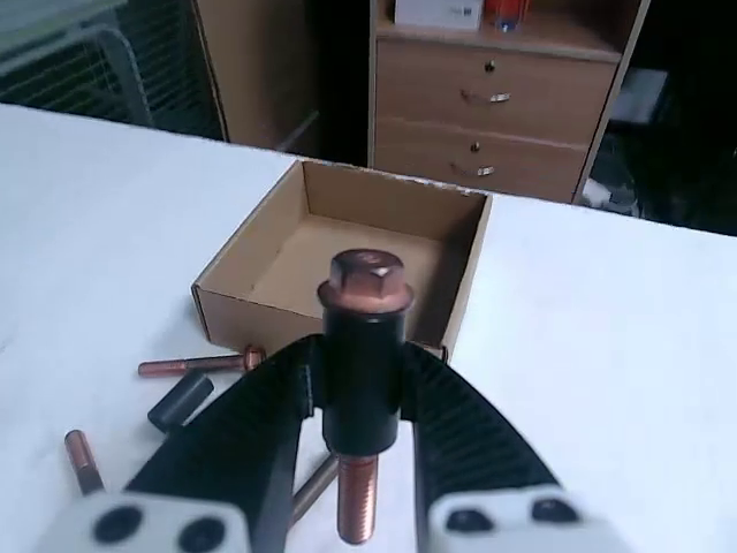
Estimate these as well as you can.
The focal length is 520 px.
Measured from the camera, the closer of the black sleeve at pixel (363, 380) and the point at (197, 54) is the black sleeve at pixel (363, 380).
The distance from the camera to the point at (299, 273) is 15 in.
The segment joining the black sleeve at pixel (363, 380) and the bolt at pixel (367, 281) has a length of 1 in.
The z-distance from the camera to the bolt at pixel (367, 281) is 5 in.
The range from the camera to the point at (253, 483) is 3 in.
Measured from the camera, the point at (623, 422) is 12 in away.
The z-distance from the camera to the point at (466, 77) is 42 in.
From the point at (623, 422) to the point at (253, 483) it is 11 in.
